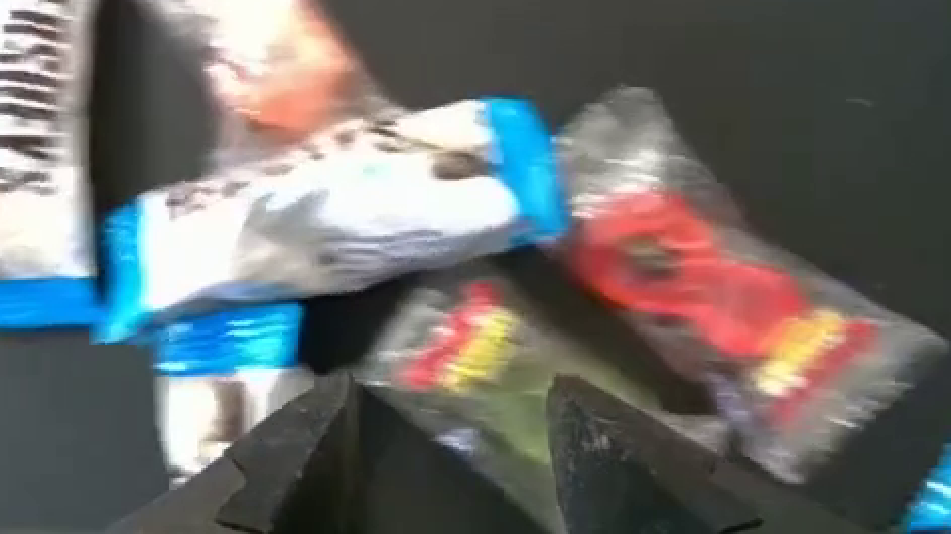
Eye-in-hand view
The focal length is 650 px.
Q1. Does the TCP fall short of the wrapper near (416,190) after 1cm along its heading?
A1. yes

Q2. Sideways adjustment for the wrapper near (416,190)? Measure in centimetres.
A2. left: 0.7

Q3. need the TCP aimed at the wrapper near (416,190), camera frame up or down?
A3. up

